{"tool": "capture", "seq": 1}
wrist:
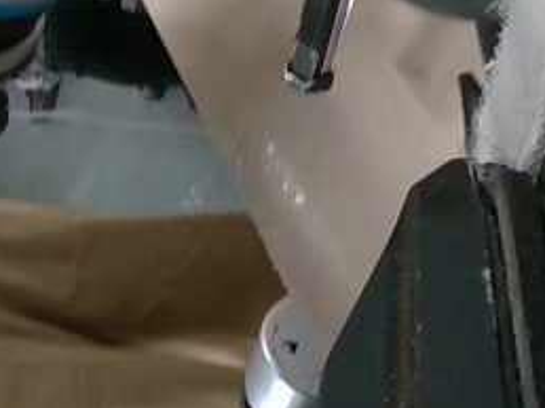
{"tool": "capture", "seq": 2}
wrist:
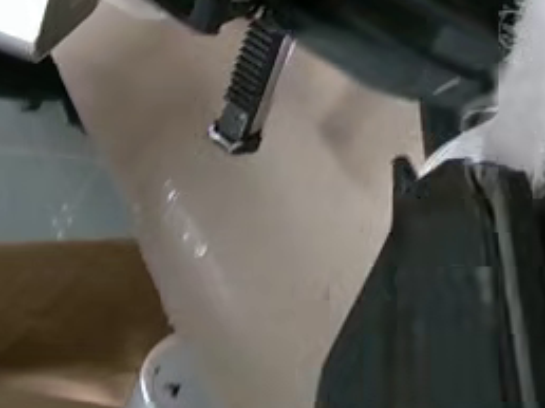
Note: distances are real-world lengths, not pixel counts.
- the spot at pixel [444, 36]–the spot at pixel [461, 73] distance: 0.4 inches
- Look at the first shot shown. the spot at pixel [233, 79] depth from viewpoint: 12.8 inches
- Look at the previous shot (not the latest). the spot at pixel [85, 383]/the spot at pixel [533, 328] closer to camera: The spot at pixel [533, 328]
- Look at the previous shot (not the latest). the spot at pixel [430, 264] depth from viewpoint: 2.6 inches
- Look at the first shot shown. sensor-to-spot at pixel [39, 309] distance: 32.7 inches
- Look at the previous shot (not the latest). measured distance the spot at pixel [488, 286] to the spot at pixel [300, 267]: 8.6 inches
